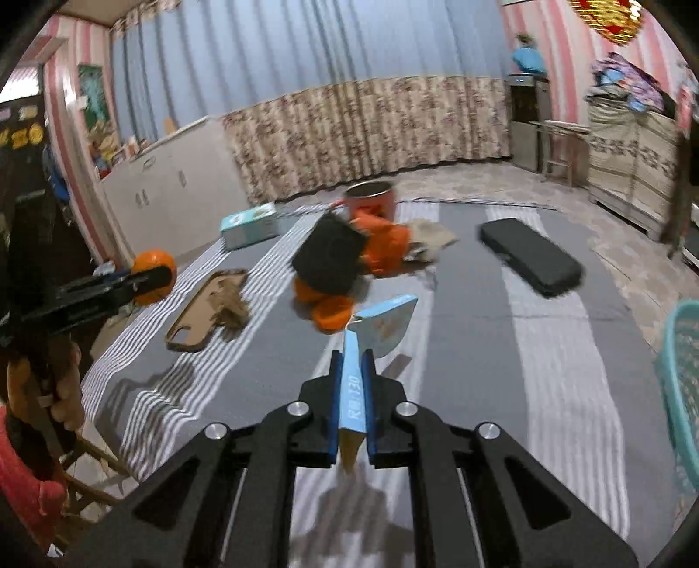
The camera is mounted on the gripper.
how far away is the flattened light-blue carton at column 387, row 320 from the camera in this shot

around 15.7 cm

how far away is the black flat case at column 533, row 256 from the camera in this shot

around 26.2 cm

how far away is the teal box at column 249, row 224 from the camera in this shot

around 45.0 cm

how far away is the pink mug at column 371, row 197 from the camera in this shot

around 34.2 cm

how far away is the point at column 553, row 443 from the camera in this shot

around 12.0 cm

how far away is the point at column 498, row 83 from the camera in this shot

around 183.6 cm

